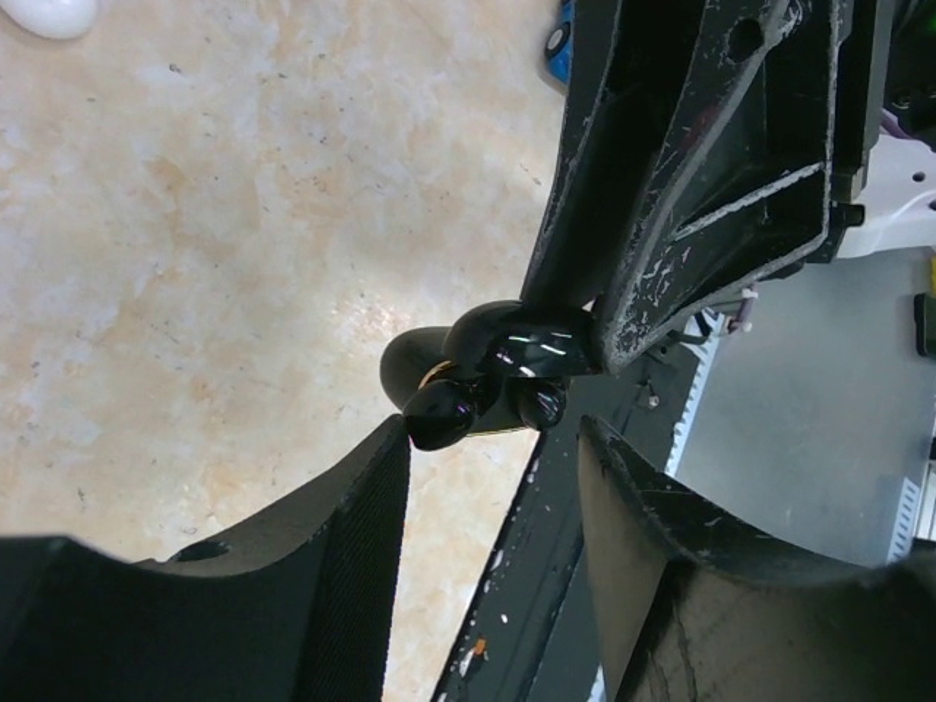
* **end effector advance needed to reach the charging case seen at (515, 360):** 0.5 inches.
